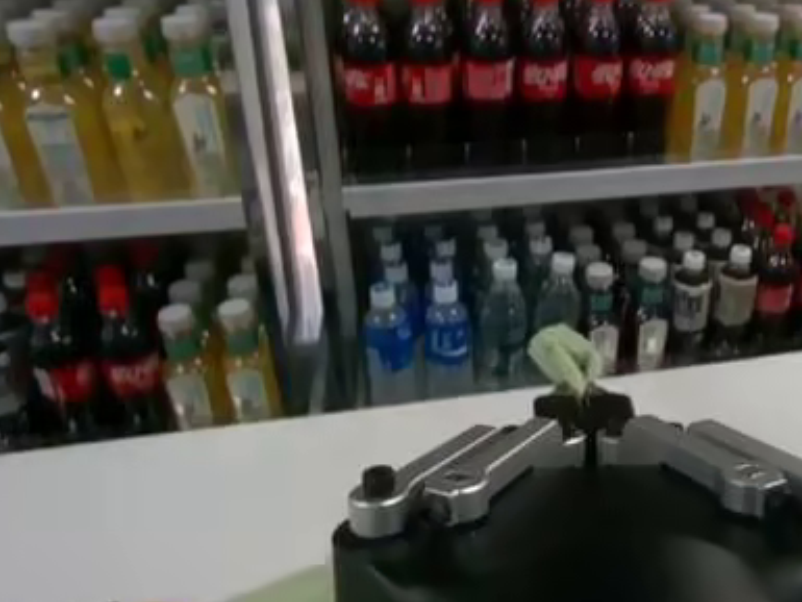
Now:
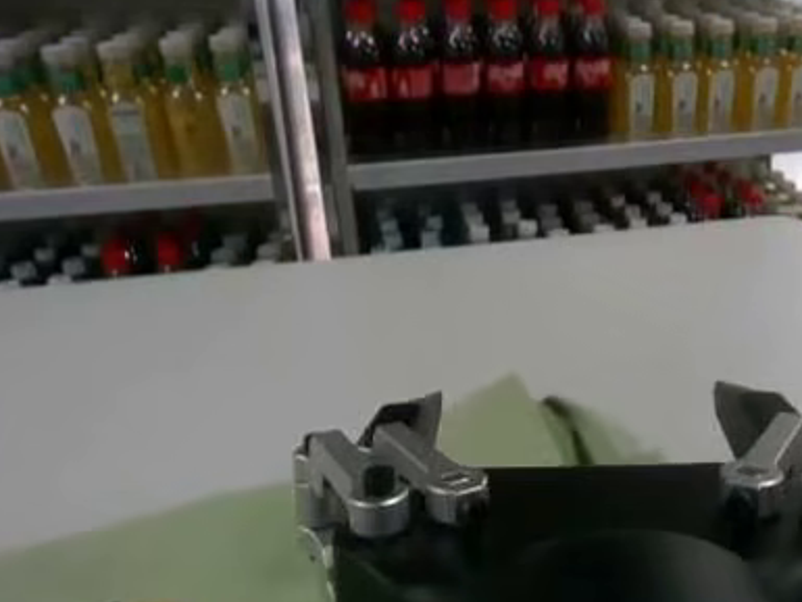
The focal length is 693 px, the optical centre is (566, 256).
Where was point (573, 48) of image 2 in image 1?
[631, 45]
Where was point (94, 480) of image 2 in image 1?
out of view
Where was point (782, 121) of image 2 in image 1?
out of view
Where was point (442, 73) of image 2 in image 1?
[465, 73]
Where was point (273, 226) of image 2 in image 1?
[248, 249]
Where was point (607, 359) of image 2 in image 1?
out of view
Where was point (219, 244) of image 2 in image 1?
[180, 275]
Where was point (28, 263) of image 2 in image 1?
out of view
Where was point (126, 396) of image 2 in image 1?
out of view
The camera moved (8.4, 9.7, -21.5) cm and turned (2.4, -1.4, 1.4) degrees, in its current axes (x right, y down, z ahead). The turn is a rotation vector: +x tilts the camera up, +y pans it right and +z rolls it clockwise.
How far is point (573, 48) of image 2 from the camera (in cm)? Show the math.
In image 1: (631, 45)
Lens distortion: small
Without the rotation = (631, 45) rotated by (-2.4, 1.4, -1.4) degrees = (642, 74)
Disparity in x = 642 - 573 = 69 px
Pixels from centre = 642 - 566 = 76 px
Depth = (focal length * move right - pixels from centre * move ahead) / disparity = (693 * 8.4 - 76 * (-21.5)) / 69 = (5821.2 - (-1634)) / 69 = 7455.2 / 69 = 108.0 cm
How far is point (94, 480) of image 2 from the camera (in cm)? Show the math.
In image 1: out of view, so can't triangulate
Estimated depth ≈ 33.0 cm
